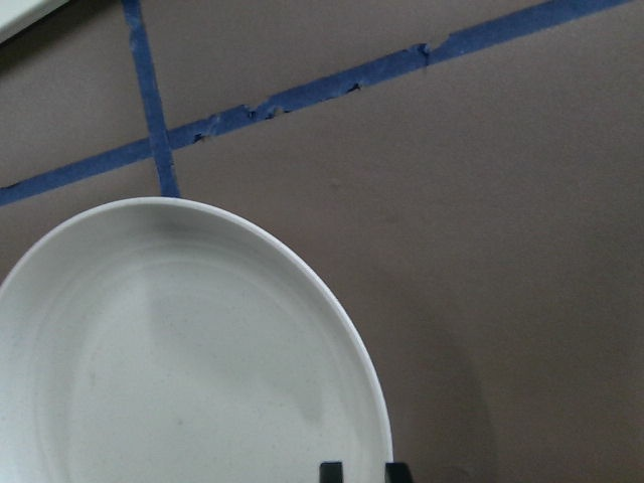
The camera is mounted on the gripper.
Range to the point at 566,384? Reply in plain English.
The depth of the point at 566,384 is 17.4 cm.
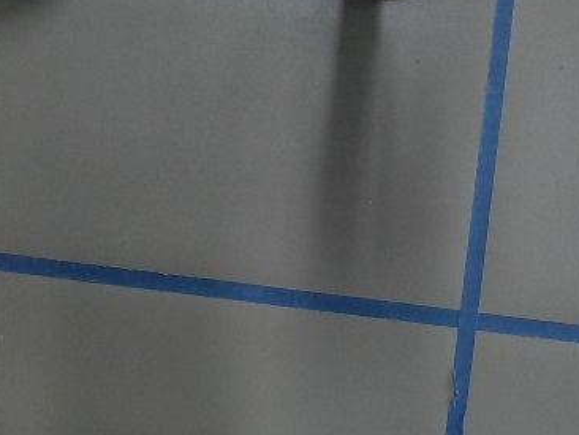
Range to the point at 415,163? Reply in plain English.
The depth of the point at 415,163 is 41.1 cm.
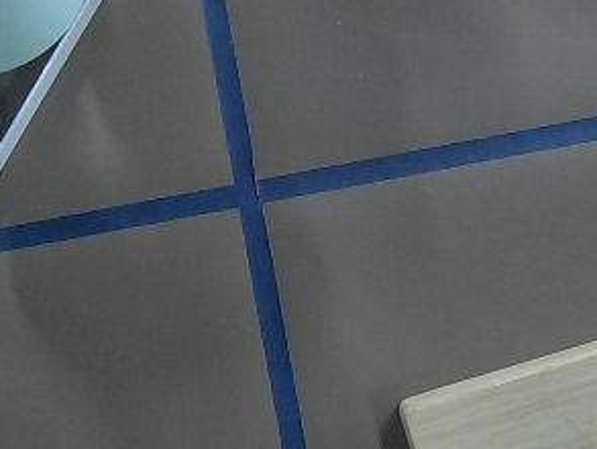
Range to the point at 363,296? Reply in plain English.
The depth of the point at 363,296 is 39.2 cm.
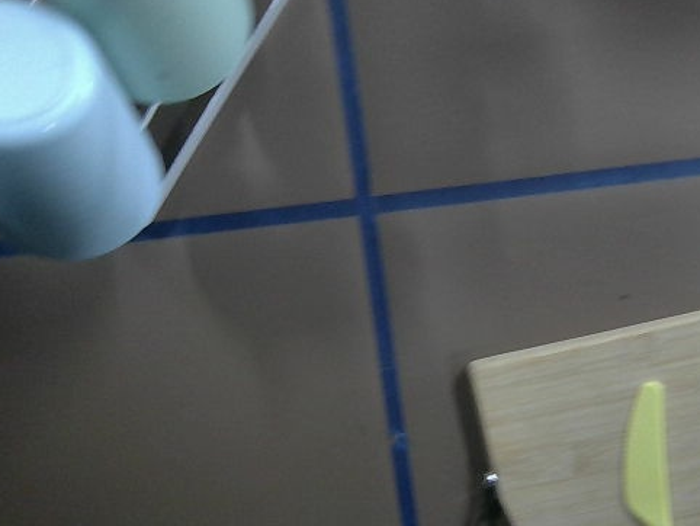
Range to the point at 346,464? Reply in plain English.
The depth of the point at 346,464 is 38.5 cm.
